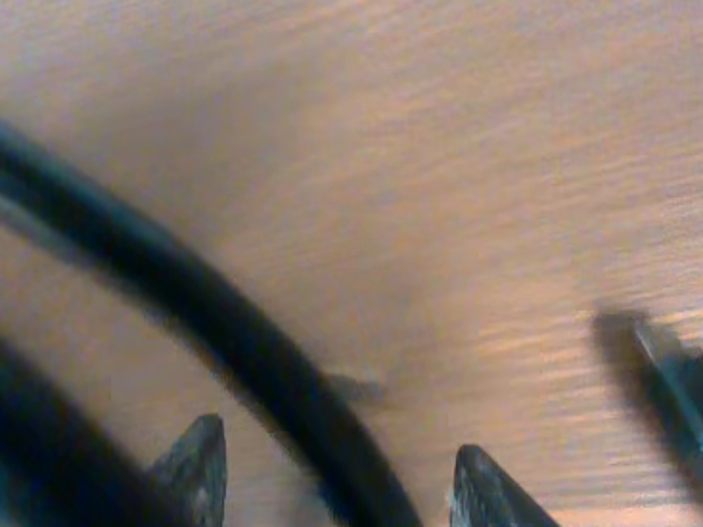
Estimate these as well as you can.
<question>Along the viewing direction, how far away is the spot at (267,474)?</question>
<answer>163 mm.</answer>
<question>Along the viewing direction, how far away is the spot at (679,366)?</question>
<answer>140 mm.</answer>
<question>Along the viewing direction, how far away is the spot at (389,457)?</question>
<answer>154 mm.</answer>
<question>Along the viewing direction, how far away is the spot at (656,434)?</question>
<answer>138 mm.</answer>
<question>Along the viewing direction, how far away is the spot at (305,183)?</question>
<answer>184 mm.</answer>
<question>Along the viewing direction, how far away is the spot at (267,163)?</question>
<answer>190 mm.</answer>
